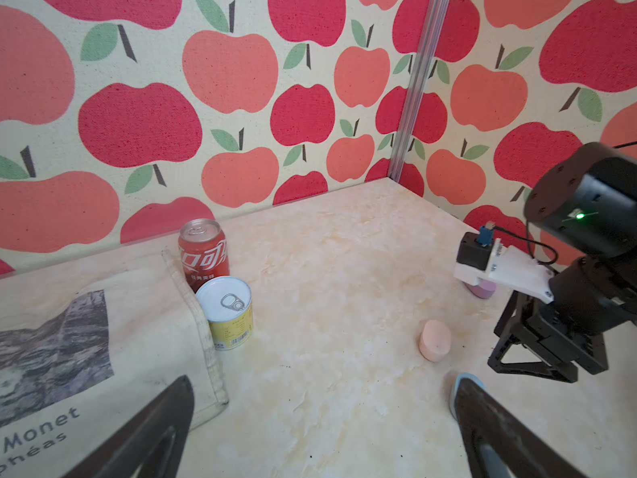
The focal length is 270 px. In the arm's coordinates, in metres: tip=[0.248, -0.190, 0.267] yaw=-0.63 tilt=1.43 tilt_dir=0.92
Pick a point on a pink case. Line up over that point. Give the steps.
Pink case: at (434, 344)
Going straight down, the gripper lands: below the picture
Gap right in the picture ≈ 0.191 m
Gap up in the picture ≈ 0.188 m
Picture right, in the arm's axes = (cos(yaw), sin(yaw)) = (cos(-0.63), sin(-0.63)) = (0.808, -0.589)
Picture up, in the arm's axes = (-sin(yaw), cos(yaw)) = (0.589, 0.808)
Move = gap right * picture right + gap up * picture up = 0.191 * (0.808, -0.589) + 0.188 * (0.589, 0.808) = (0.265, 0.039) m
Target = tip + move = (0.248, -0.190) + (0.265, 0.039) = (0.513, -0.151) m
Length of the move = sqrt(0.265^2 + 0.039^2) = 0.268 m
Lined up to begin with (within 0.02 m)? 0.268 >= 0.02, so no
